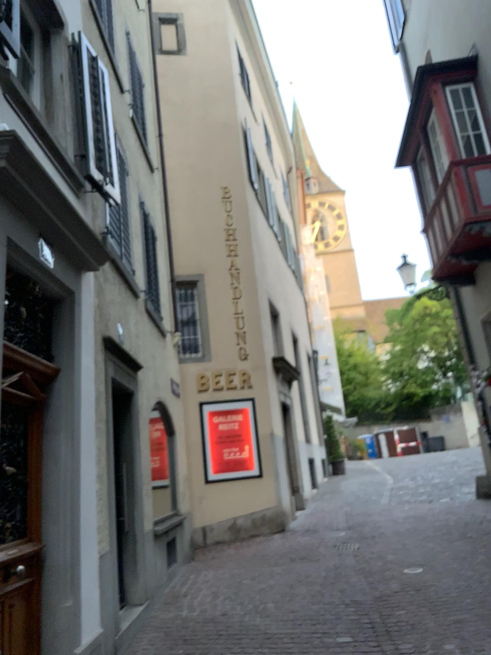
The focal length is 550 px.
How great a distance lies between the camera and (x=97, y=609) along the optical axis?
3666 millimetres

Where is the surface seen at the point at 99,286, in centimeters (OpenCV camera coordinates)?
(-117, -31, 438)

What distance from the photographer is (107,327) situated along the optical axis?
461 cm

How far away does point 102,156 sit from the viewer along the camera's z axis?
4434 mm

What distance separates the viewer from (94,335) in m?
3.98

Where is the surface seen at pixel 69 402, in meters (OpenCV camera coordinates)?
(-1.15, 0.49, 3.56)

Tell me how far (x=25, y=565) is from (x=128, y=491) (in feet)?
6.21

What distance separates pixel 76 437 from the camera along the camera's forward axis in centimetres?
356

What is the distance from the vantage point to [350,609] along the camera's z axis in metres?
4.73

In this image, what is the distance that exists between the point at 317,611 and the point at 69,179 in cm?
404

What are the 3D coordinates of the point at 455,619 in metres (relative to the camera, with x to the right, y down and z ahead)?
(1.63, 2.29, 4.29)

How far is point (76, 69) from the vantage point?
441cm

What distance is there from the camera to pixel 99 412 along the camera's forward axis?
4.08m

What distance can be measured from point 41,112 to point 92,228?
36.1 inches

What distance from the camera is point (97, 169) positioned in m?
4.33
